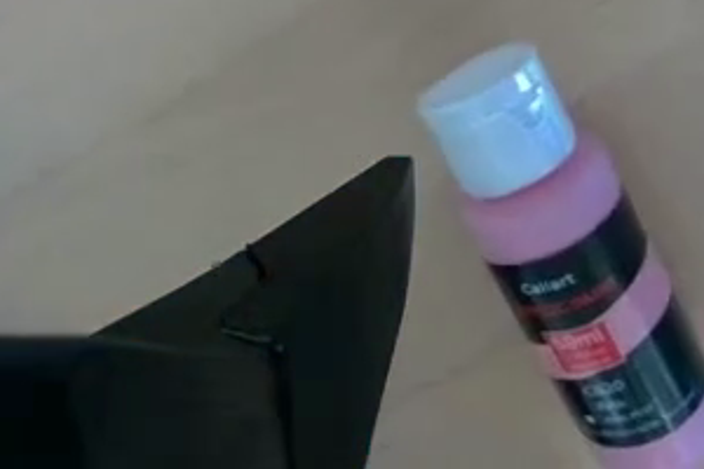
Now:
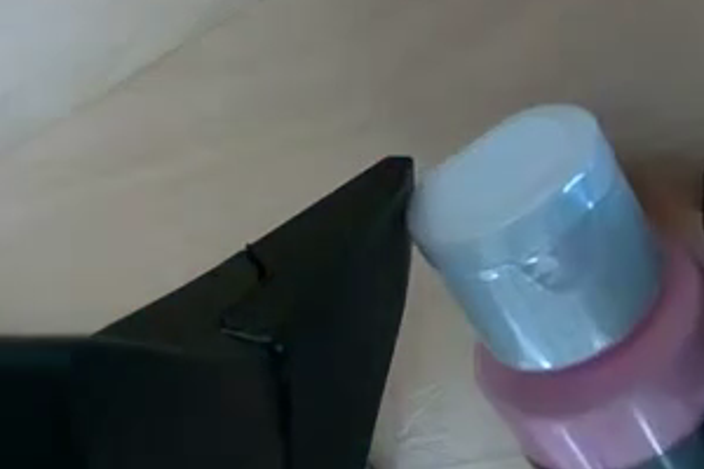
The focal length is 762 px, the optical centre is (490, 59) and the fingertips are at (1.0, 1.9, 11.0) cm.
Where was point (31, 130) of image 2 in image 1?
[59, 164]
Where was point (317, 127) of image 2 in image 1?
[306, 145]
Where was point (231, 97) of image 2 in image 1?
[232, 125]
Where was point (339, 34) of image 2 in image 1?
[319, 73]
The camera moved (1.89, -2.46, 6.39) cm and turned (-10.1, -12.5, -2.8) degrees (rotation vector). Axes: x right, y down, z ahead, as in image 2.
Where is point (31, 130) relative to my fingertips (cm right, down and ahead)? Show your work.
Match in image 1: (59, 164)
Lens distortion: small
Corrected for the turn = (59, 164) rotated by (10.1, 12.5, 2.8) degrees = (258, 10)
Shift in x = 258 - 31 = 227 px
Pixels from centre = 258 - 490 = -232 px
Depth = (focal length * move right - pixels from centre * move ahead) / shift = (762 * 1.89 - (-232) * 6.39) / 227 = (1440.18 - (-1482.48)) / 227 = 2922.66 / 227 = 12.9 cm
Right of the camera = (x - centre x) * depth / focal length = (31 - 490) * 12.9 / 762 = -7.8 cm
Down from the camera = (y - centre y) * depth / focal length = (130 - 59) * 12.9 / 762 = 1.2 cm
From the fingertips = (right, down, depth) - fingertips = (-7.8, 1.2, 12.9) - (1.0, 1.9, 11.0) = (-8.8, -0.7, 1.9) cm
Between the fingers? no
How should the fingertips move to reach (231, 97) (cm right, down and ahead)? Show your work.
Match in image 1: (232, 125)
Lens distortion: small
Corrected for the turn = (232, 125) rotated by (10.1, 12.5, 2.8) degrees = (408, -18)
Shift in x = 408 - 231 = 177 px
Pixels from centre = 408 - 490 = -82 px
Depth = (focal length * move right - pixels from centre * move ahead) / shift = (762 * 1.89 - (-82) * 6.39) / 177 = (1440.18 - (-523.98)) / 177 = 1964.16 / 177 = 11.1 cm
Right of the camera = (x - centre x) * depth / focal length = (231 - 490) * 11.1 / 762 = -3.8 cm
Down from the camera = (y - centre y) * depth / focal length = (97 - 59) * 11.1 / 762 = 0.6 cm
From the fingertips = (right, down, depth) - fingertips = (-3.8, 0.6, 11.1) - (1.0, 1.9, 11.0) = (-4.8, -1.3, 0.1) cm
Between the fingers? maybe
